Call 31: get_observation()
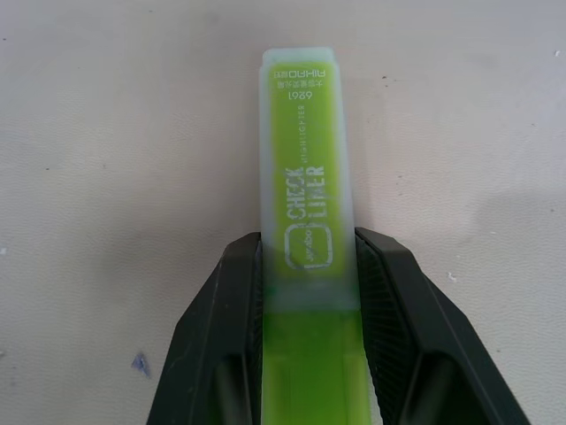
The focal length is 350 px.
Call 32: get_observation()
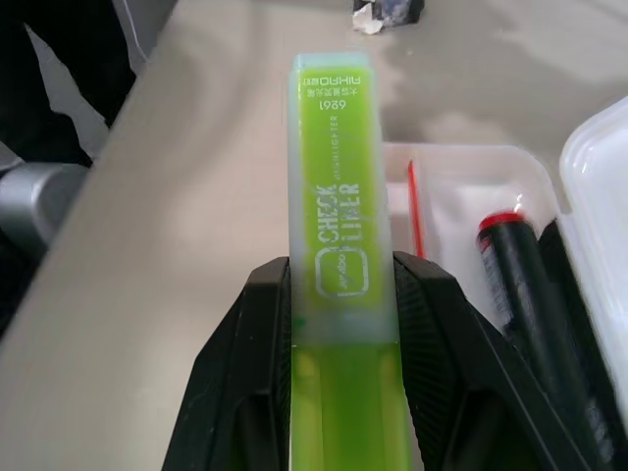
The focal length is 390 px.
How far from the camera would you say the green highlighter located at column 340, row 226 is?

Somewhere near 9.0 cm.

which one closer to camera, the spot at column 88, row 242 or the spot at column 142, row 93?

the spot at column 88, row 242

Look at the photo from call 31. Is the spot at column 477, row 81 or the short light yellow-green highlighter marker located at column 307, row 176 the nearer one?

Pretty sure it's the short light yellow-green highlighter marker located at column 307, row 176.

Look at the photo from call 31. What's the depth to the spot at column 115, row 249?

It's 10.2 cm away.

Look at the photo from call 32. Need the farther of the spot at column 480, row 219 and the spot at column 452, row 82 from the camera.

The spot at column 452, row 82.

